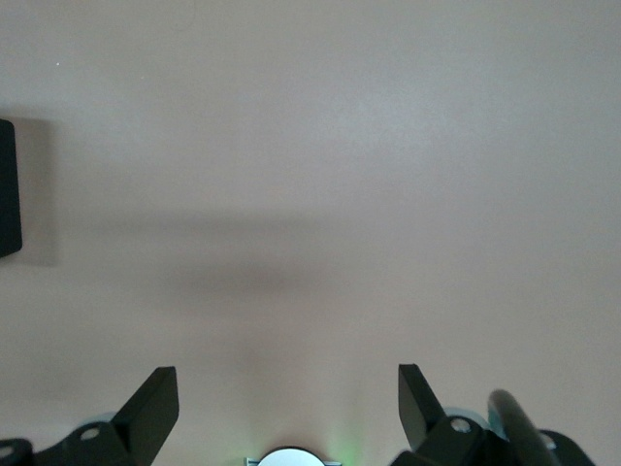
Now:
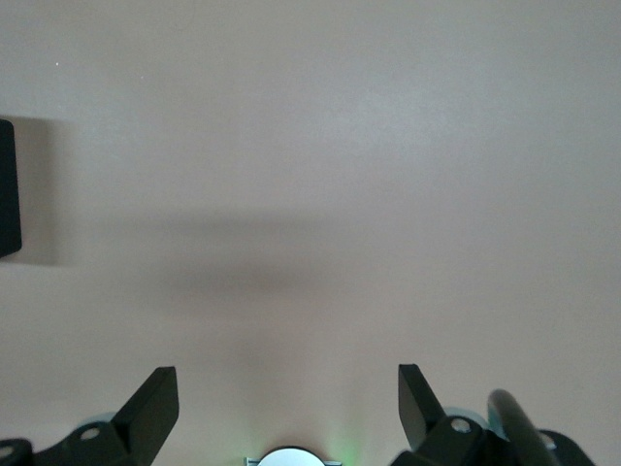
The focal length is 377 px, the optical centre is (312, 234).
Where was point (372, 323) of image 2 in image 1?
[372, 324]
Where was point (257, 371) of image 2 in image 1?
[257, 371]
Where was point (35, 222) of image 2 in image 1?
[35, 222]
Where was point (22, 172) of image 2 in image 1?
[22, 172]
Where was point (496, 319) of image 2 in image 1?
[496, 320]
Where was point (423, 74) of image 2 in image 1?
[424, 74]
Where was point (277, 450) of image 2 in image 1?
[277, 451]
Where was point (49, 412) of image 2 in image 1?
[48, 412]
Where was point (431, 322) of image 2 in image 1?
[431, 323]
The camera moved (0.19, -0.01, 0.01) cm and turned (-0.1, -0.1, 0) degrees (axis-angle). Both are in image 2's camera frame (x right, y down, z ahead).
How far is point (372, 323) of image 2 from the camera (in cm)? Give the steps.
Match in image 1: (372, 324)
Lens distortion: small
Corrected for the turn = (372, 324) rotated by (0.1, 0.1, 0) degrees = (373, 323)
Shift in x = 373 - 372 = 1 px, too small to triangulate
Depth by eye ≈ 66.1 cm
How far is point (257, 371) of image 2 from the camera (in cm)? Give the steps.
Match in image 1: (257, 371)
Lens distortion: small
Corrected for the turn = (257, 371) rotated by (0.1, 0.1, 0) degrees = (258, 370)
Shift in x = 258 - 257 = 1 px, too small to triangulate
Depth by eye ≈ 69.1 cm
